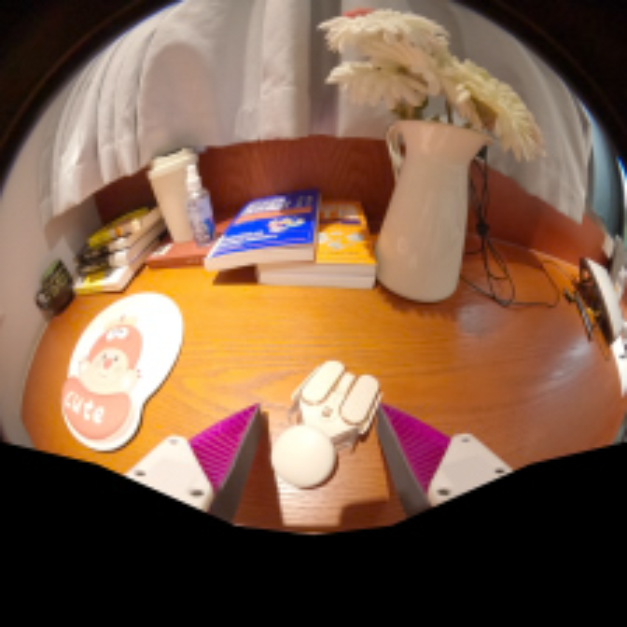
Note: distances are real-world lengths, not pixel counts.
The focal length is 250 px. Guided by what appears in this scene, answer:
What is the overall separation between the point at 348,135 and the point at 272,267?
21.2 centimetres

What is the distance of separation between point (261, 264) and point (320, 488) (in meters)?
0.252

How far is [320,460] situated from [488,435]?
0.162 metres

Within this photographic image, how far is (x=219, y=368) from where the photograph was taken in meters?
0.231

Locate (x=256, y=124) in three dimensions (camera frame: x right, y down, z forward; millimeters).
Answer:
(-98, -318, 312)

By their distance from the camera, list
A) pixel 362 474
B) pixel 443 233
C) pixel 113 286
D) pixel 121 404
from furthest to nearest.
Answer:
pixel 113 286
pixel 443 233
pixel 121 404
pixel 362 474

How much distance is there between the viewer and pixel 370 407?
0.578 feet

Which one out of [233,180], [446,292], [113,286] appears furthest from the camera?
[233,180]

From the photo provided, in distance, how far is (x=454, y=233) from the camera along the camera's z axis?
23.4 centimetres

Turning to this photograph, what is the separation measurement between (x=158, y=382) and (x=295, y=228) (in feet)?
0.819

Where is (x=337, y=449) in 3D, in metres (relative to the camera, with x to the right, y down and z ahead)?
(0.019, 0.109, 0.174)

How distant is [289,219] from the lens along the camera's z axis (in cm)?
33.2

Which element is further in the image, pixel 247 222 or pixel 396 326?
pixel 247 222

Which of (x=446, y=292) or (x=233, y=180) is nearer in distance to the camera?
(x=446, y=292)

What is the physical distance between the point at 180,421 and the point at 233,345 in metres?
0.100

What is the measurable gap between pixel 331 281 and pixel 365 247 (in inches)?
2.55

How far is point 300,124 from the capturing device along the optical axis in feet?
0.718

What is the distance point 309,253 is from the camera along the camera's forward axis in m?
0.279

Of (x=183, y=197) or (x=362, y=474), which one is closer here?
(x=362, y=474)

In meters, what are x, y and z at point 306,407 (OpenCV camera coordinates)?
(-0.006, 0.070, 0.172)

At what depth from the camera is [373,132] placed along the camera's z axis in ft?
0.881

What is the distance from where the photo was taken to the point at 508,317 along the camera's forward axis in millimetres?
266

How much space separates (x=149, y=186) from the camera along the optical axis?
399 mm
